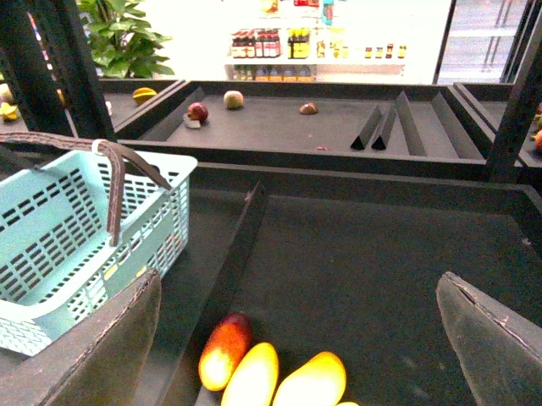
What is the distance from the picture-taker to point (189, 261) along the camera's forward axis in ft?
2.20

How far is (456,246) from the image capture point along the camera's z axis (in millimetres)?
704

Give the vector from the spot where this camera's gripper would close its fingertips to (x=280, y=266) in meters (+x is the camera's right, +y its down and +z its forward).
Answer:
(0.011, 0.095, 0.564)

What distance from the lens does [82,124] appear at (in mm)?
935

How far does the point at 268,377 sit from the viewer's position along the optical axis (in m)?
0.44

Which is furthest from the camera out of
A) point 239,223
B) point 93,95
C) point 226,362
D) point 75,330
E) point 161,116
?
point 161,116

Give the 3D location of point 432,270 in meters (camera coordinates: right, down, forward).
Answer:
(0.311, 0.122, 0.649)

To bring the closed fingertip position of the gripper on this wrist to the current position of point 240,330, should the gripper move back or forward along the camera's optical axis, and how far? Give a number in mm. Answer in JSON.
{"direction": "forward", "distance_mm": 398}

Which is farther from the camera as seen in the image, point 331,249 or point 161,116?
point 161,116

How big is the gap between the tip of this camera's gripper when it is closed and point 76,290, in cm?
36.8

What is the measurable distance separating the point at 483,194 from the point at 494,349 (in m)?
0.83

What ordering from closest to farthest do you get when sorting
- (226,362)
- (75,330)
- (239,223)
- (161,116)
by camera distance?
(75,330)
(226,362)
(239,223)
(161,116)

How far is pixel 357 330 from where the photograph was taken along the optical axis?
1.779ft

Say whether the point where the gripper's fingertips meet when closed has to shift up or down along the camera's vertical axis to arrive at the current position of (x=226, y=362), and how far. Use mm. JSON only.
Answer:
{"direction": "down", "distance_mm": 189}

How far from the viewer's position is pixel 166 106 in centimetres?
141.2

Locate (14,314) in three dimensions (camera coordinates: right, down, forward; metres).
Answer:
(-0.277, 0.116, 0.361)

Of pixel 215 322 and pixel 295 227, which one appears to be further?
pixel 295 227

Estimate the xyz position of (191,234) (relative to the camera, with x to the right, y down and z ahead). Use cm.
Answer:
(-17.6, 6.1, 74.6)

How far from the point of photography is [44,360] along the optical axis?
0.06m

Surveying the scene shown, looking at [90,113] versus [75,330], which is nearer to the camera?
[75,330]

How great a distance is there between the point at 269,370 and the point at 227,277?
19.4 cm

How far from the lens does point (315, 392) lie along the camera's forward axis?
416 mm

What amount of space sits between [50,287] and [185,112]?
101.3 centimetres

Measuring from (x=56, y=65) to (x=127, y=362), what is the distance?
100.1 cm

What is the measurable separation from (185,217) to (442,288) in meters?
0.60

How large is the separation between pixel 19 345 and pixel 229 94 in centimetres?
127.2

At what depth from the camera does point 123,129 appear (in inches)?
44.78
